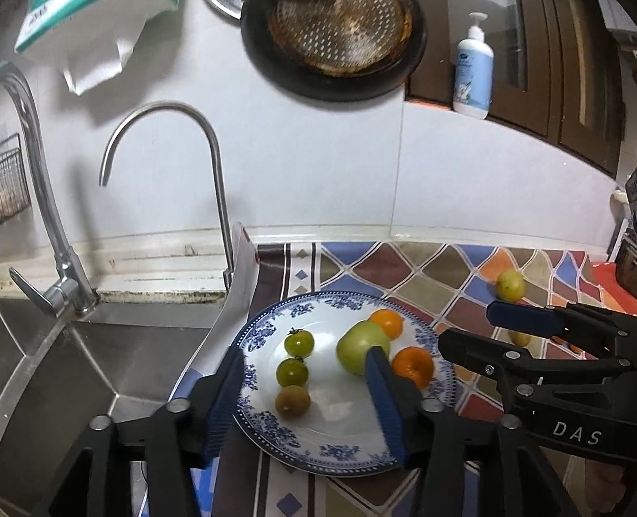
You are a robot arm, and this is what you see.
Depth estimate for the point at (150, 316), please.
32.8 cm
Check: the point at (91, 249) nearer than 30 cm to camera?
no
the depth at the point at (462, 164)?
36.3 cm
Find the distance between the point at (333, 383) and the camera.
23.2 cm
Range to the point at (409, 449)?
6.2 cm
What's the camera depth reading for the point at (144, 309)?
33.7 cm
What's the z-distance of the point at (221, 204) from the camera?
27.6 cm
